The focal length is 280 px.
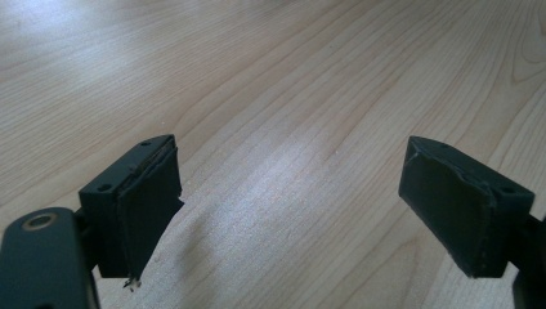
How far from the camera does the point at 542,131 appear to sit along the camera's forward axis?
16.3cm

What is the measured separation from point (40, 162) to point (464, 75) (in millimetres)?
251

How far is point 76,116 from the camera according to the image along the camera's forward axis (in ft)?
0.49

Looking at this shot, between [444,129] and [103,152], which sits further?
[444,129]

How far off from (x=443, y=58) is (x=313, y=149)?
12.3 cm

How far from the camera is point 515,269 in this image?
0.11m

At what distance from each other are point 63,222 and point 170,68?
12.8cm

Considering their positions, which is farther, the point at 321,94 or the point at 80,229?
the point at 321,94

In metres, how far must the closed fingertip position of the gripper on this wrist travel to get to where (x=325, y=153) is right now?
0.04

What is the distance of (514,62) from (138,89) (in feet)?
0.82

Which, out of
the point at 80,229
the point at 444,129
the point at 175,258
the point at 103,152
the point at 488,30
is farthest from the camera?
the point at 488,30

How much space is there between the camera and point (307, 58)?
0.600 feet

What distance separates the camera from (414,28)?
207 mm

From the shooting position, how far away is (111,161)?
0.14 m

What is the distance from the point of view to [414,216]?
132 millimetres

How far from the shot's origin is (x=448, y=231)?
81 millimetres

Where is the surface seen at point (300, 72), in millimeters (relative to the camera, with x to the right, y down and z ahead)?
(17, -52, 176)

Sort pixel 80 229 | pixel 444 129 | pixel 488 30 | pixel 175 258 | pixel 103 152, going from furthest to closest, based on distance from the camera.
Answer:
pixel 488 30
pixel 444 129
pixel 103 152
pixel 175 258
pixel 80 229

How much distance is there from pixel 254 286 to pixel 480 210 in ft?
0.28

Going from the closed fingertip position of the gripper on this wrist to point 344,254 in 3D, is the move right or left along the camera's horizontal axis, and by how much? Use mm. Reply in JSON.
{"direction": "right", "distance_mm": 21}

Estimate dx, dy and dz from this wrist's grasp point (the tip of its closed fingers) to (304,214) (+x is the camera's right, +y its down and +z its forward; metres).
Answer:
(0.005, 0.026, 0.018)

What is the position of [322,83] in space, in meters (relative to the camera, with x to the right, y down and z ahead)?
(0.030, -0.044, 0.173)

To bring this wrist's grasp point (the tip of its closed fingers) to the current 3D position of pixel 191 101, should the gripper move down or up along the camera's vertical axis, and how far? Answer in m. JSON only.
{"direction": "up", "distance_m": 0.032}

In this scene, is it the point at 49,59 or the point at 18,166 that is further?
the point at 49,59

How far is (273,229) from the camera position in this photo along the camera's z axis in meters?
0.12

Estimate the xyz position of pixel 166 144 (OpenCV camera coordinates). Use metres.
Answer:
(-0.035, -0.003, 0.092)

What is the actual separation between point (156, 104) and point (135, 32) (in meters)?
0.07
